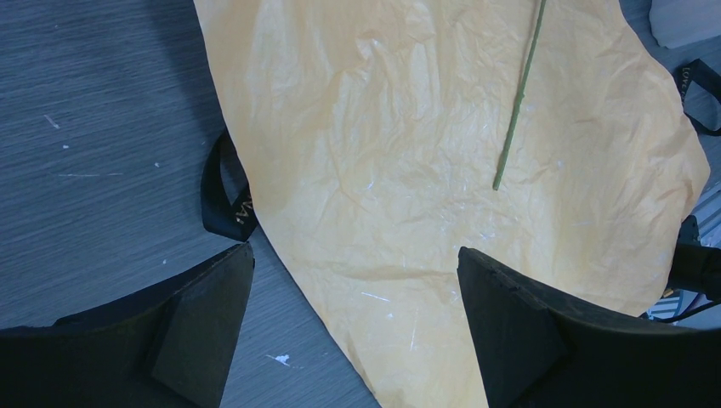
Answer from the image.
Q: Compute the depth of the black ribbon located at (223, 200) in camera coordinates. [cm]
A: 27.7 cm
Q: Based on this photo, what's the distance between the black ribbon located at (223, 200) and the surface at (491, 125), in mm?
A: 281 mm
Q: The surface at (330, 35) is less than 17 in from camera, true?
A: yes
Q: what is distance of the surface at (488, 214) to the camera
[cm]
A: 39.8 cm
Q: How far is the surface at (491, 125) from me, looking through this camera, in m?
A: 0.390 m
